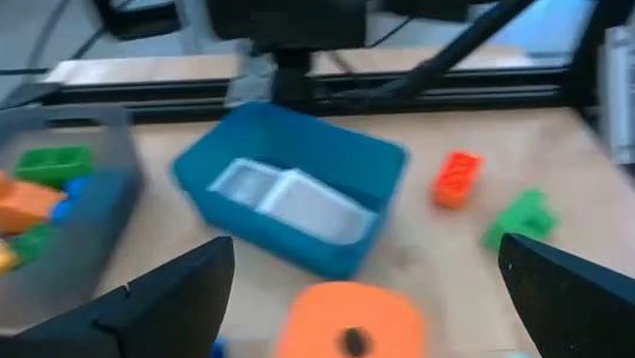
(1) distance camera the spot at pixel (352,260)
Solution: 29.4 centimetres
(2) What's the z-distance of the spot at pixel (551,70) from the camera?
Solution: 50.3 centimetres
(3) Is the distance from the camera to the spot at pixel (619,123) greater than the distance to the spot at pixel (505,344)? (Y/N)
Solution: Y
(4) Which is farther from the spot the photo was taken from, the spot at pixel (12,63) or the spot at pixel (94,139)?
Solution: The spot at pixel (12,63)
